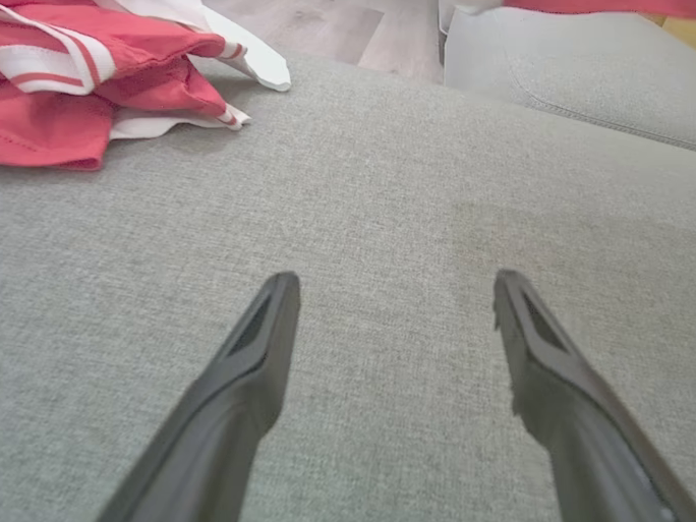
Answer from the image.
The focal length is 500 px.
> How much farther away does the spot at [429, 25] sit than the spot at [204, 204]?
roughly 196.6 cm
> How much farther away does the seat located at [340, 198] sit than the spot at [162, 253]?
roughly 4.2 cm
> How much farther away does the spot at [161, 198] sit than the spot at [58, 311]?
roughly 4.8 cm
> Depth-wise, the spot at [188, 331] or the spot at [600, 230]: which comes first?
the spot at [188, 331]
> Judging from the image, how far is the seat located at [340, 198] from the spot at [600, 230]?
roughly 13.8 cm
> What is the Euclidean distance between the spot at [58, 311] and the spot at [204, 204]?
roughly 7.3 cm
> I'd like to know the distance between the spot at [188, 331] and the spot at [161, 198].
roughly 7.3 cm
